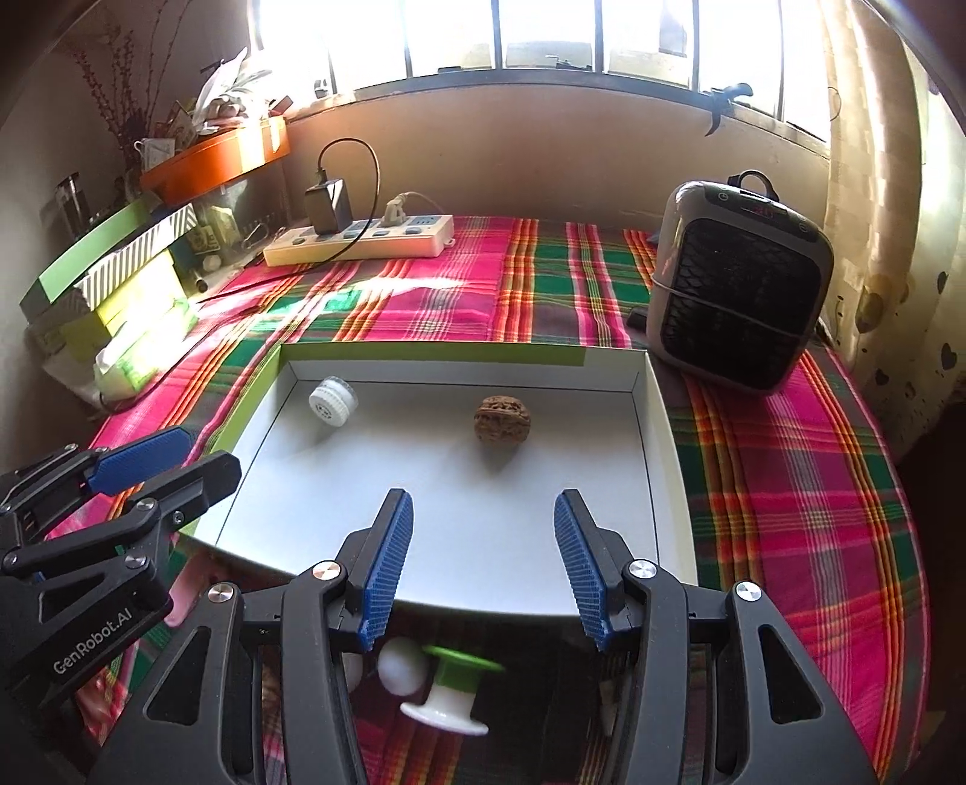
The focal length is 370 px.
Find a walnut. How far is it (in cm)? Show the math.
Position in the image: (501, 421)
Edge pixels: (474, 419), (530, 419)
Apparent size = 530 - 474 = 56 px
Actual size: about 2.9 cm
Depth = focal length * actual size / apparent size = 370 * 2.9 / 56 = 19.2 cm
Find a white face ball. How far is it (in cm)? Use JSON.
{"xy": [404, 666], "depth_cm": 11.2}
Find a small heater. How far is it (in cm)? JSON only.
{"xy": [742, 271], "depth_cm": 16.5}
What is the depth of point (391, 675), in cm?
10.9
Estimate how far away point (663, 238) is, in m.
0.199
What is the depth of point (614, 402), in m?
0.220
